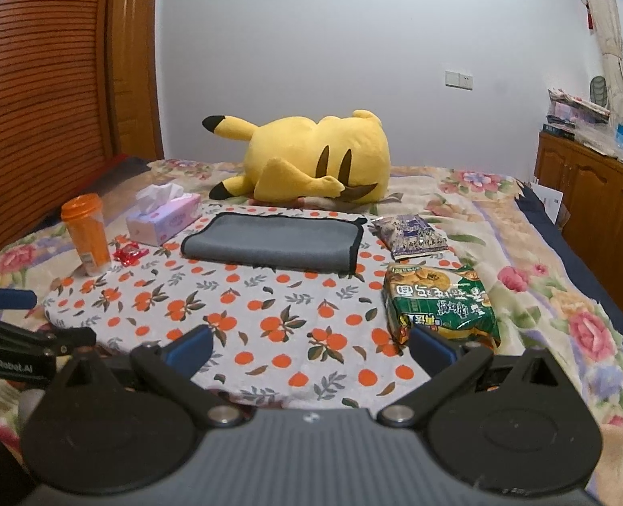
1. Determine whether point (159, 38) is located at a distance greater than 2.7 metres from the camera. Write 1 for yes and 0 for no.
0
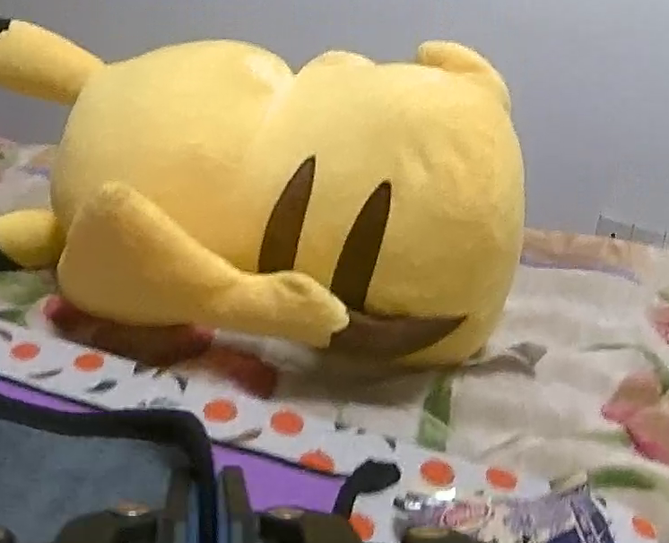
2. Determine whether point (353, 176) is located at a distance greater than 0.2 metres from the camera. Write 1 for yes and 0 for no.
1
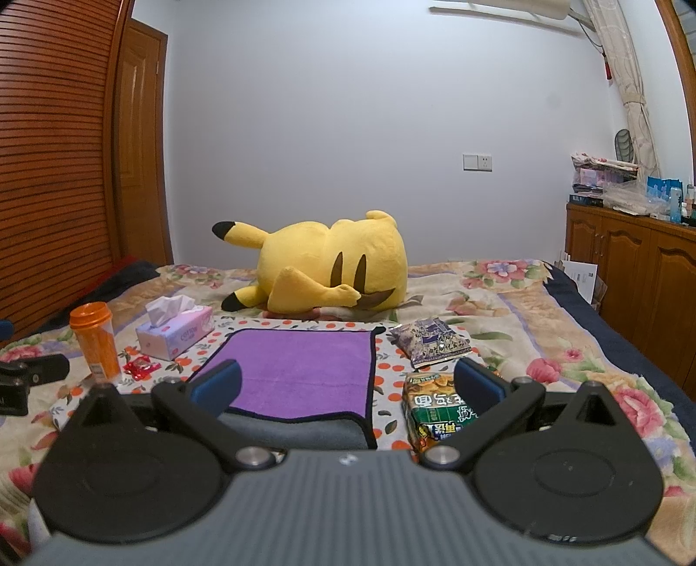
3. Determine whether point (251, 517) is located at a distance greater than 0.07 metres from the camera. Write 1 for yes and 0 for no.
0
